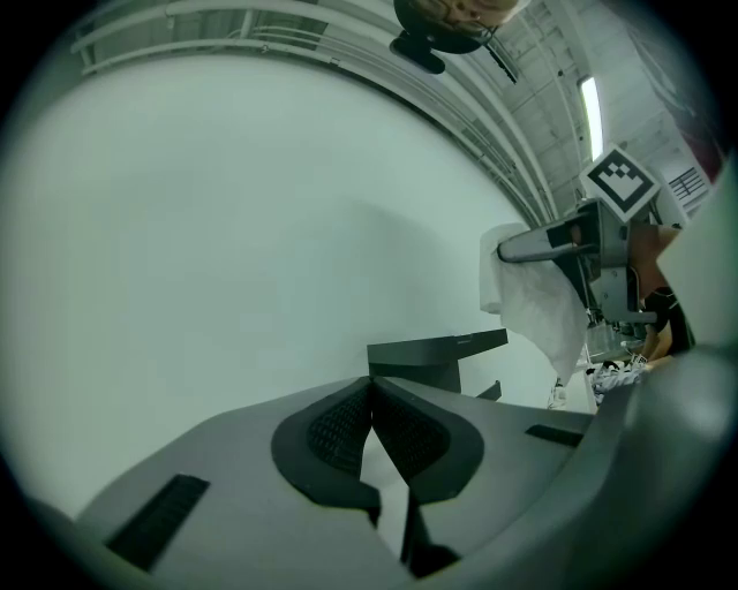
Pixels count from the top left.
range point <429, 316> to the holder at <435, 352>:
15 centimeters
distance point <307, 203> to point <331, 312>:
16 centimeters
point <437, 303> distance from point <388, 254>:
12 centimeters
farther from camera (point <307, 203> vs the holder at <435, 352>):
point <307, 203>
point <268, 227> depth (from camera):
18 centimeters
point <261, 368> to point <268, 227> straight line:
16 centimeters
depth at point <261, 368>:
14 centimeters
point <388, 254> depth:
26 centimeters
